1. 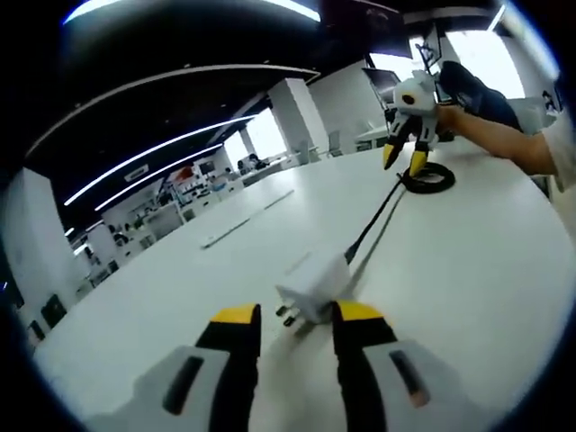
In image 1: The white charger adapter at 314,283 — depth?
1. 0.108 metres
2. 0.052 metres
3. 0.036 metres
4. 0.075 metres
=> 1.
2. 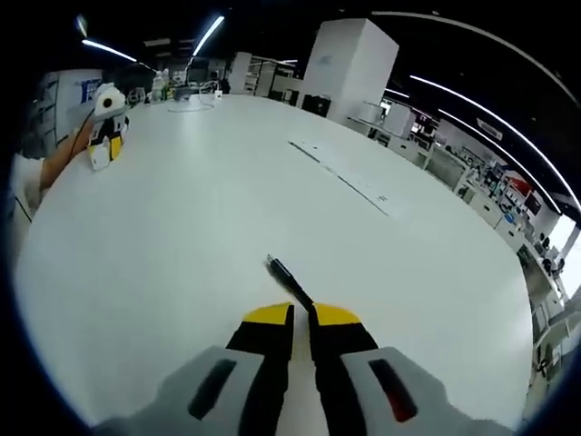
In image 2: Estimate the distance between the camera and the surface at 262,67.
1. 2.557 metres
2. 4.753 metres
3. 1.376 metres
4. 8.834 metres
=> 2.
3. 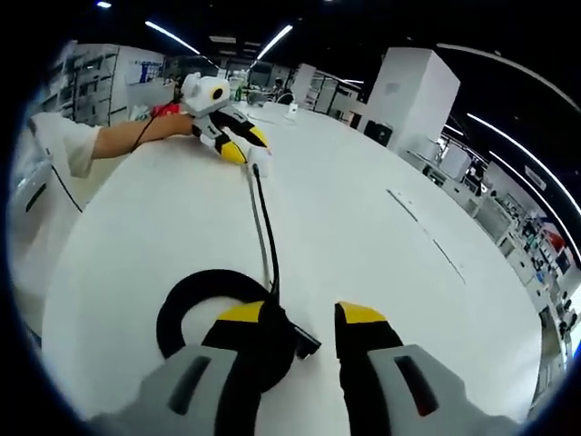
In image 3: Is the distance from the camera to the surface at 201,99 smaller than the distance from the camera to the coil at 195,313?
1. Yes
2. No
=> 2.
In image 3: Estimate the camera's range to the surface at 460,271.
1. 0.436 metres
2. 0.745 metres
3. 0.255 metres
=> 3.
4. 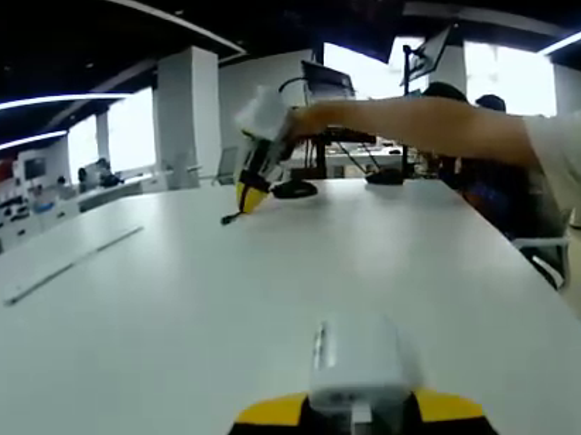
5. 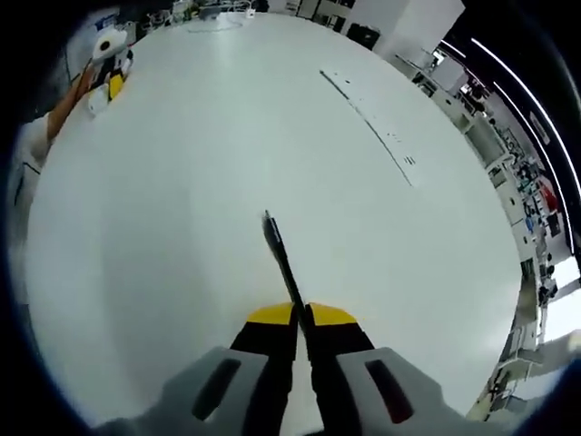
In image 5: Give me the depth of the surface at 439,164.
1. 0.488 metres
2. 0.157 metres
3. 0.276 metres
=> 3.
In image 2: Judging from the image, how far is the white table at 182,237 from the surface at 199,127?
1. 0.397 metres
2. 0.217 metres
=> 1.
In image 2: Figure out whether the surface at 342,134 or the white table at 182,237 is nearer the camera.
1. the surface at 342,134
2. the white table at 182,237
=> 2.
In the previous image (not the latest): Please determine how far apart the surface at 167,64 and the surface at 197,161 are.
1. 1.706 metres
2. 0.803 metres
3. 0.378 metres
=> 1.
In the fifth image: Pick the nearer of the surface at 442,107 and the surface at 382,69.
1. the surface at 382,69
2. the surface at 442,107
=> 1.
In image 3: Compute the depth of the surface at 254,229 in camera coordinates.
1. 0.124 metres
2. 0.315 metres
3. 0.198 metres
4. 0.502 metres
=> 3.
